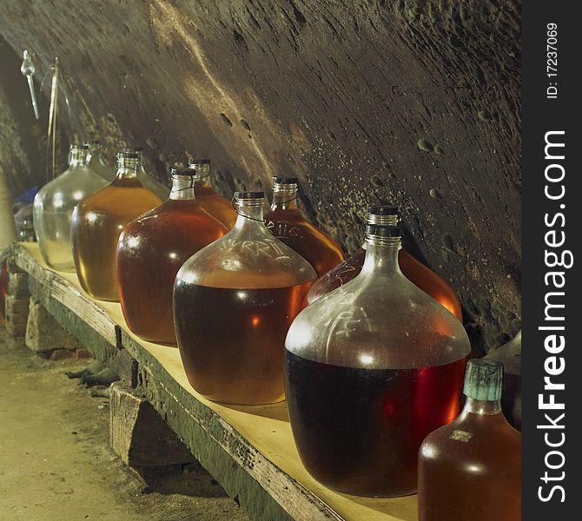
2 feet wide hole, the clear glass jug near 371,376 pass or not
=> yes
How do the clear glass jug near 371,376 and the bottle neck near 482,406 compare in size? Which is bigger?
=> clear glass jug
